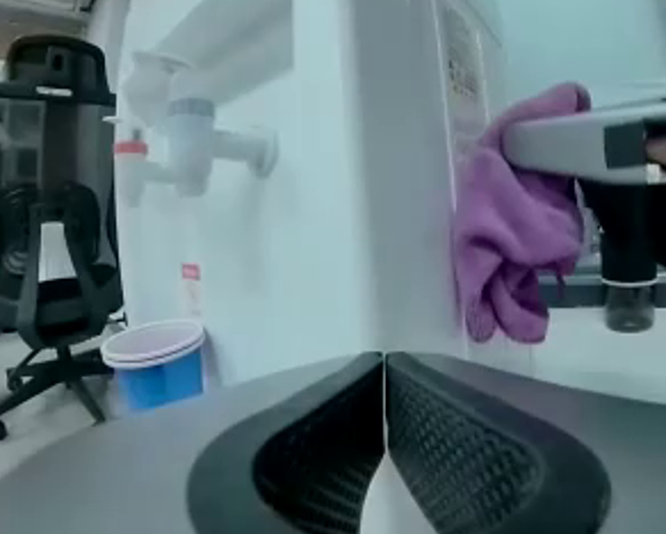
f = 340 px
In three-dimensional space, how far apart are the dispenser @ <309, 133> and the point at <267, 359>? (in cm) Tell me briefly.
=> My estimate is 14.4 centimetres.
Of the two, the cloth @ <516, 220> and the point at <135, 368>, which one is farther back? Tell me briefly.
=> That's the point at <135, 368>.
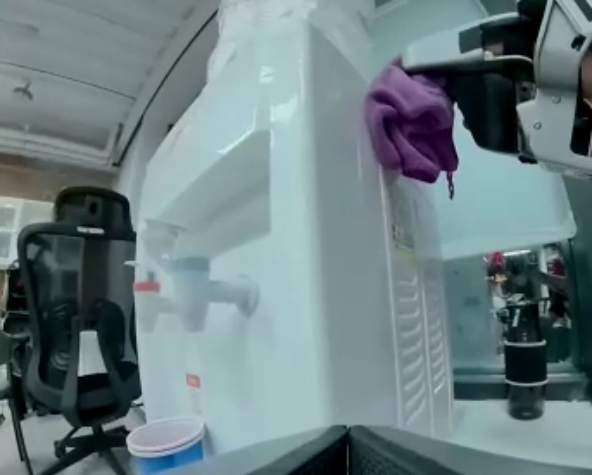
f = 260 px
In three-dimensional space, how far apart are the cloth @ <413, 125> and the point at <280, 95>? (in cm) Tell me briefly.
=> My estimate is 10.6 centimetres.
Of the two, the point at <109, 259> and the point at <289, 168>, which one is farther back? Tell me briefly.
=> That's the point at <109, 259>.
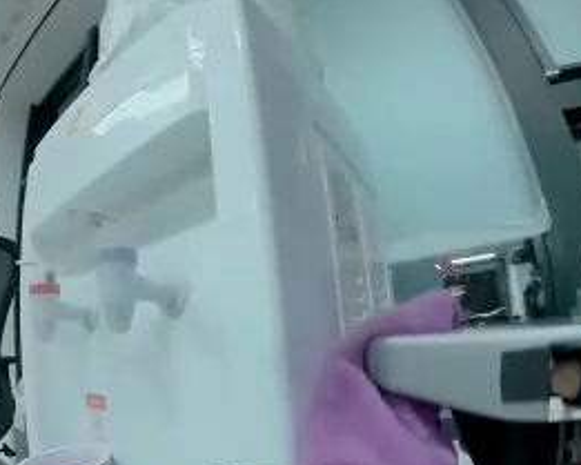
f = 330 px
In three-dimensional space, how far apart are the taps @ <112, 290> and the dispenser @ <199, 261>? (in cm) Tell me briefly.
=> My estimate is 5.6 centimetres.
Of the two, the taps @ <112, 290> and the dispenser @ <199, 261>, which one is farther back? Tell me briefly.
=> That's the dispenser.
